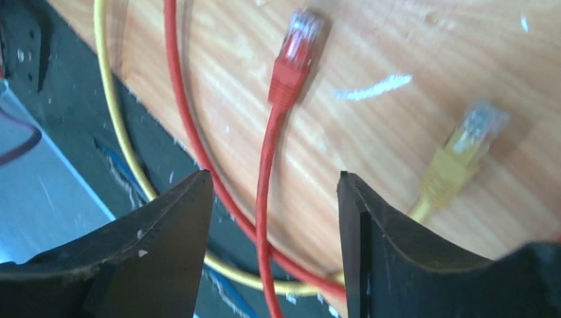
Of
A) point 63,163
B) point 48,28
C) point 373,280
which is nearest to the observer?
point 373,280

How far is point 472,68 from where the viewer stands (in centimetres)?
13.2

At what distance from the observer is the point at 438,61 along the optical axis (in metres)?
0.138

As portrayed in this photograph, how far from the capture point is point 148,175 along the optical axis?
281mm

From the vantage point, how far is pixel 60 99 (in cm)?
31.1

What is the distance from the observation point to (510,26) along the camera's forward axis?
12.1 centimetres

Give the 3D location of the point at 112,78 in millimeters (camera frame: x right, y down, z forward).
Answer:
(-106, -51, 254)

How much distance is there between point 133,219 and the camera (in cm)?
9.9

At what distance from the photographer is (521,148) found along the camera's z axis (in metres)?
0.133

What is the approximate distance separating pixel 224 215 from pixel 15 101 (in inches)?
9.82

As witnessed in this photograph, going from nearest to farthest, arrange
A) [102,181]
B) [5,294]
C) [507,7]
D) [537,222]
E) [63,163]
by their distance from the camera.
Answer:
[5,294], [507,7], [537,222], [102,181], [63,163]

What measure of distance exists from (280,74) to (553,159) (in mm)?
102

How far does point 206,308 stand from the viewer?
0.973ft

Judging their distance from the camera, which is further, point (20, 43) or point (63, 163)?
point (63, 163)

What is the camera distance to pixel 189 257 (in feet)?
0.374

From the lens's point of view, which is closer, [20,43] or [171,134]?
[171,134]

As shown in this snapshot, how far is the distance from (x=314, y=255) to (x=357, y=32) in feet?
0.381

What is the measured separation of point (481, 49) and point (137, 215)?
0.115 m

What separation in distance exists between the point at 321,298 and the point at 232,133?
0.101 meters

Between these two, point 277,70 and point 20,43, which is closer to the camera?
point 277,70

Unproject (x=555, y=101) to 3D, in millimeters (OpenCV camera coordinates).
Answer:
(84, -18, 122)

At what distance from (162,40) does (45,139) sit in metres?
0.201

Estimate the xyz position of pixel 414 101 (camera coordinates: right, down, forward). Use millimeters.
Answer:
(50, -21, 148)
